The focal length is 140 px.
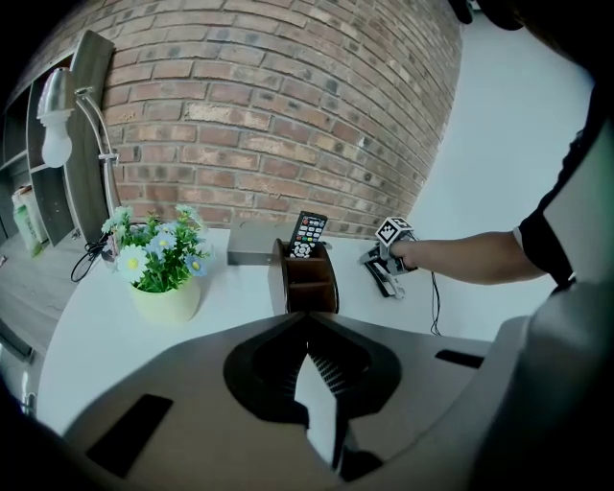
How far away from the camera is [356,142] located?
432 mm

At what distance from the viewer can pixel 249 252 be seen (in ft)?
1.107

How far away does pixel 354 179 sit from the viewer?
0.522m

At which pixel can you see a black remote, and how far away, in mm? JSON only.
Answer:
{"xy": [307, 233], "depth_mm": 249}

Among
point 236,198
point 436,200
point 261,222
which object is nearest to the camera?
point 236,198

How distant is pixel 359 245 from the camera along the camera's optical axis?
66.4 centimetres

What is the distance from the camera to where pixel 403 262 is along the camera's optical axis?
36.9 centimetres

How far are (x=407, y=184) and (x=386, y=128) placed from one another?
325 mm

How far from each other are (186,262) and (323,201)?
480 mm

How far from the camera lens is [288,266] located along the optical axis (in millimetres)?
268

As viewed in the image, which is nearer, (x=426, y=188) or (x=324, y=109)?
(x=324, y=109)

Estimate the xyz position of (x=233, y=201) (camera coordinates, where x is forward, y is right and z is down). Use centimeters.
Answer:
(42.4, -22.9, -13.6)

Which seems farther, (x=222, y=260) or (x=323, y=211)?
(x=323, y=211)

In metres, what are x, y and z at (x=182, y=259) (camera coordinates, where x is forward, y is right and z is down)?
(0.168, -0.173, 0.021)

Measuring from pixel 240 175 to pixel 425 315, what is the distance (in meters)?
0.753

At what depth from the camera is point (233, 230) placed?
1.276 ft

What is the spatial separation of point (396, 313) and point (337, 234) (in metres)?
0.407

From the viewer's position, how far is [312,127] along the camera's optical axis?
1.200 ft
